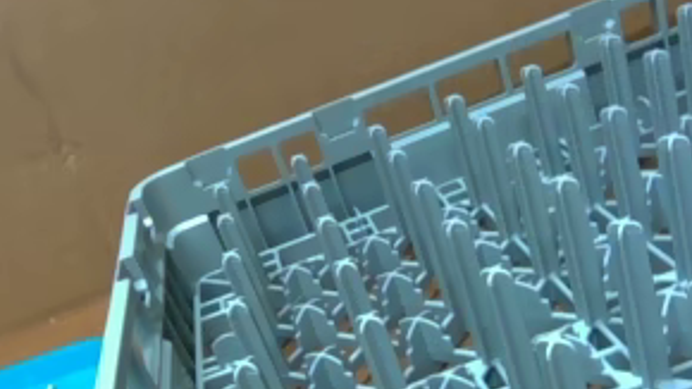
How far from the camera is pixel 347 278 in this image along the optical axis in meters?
0.458

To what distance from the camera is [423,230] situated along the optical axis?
48.9 cm

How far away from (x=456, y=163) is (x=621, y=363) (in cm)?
22.9

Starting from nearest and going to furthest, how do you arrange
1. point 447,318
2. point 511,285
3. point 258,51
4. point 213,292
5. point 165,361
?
1. point 511,285
2. point 165,361
3. point 447,318
4. point 213,292
5. point 258,51

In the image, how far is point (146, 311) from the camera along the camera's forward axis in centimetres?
39.2

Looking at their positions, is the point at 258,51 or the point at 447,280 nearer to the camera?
the point at 447,280

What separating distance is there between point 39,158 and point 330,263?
0.860 ft

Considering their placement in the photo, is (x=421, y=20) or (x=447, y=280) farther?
(x=421, y=20)

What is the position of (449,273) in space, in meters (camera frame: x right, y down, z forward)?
(0.059, 0.046, 0.454)

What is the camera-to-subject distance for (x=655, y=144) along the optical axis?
20.47 inches

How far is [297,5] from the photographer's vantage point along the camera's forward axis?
573 millimetres

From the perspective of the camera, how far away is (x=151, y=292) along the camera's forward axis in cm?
41.7

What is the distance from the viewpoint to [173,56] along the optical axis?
57.3 centimetres

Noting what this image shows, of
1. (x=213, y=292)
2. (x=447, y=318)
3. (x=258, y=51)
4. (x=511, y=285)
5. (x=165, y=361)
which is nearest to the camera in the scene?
(x=511, y=285)

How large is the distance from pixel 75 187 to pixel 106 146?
0.141 feet

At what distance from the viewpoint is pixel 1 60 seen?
55.6 centimetres

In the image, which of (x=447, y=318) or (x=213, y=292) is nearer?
(x=447, y=318)

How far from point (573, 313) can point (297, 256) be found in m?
0.205

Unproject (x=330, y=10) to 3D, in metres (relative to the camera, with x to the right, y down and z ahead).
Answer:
(-0.013, -0.134, 0.577)

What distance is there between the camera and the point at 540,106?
538mm

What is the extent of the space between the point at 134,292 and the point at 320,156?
20.4cm

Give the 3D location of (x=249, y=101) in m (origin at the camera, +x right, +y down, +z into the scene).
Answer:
(-0.075, -0.071, 0.593)

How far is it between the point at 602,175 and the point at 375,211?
14.9 centimetres
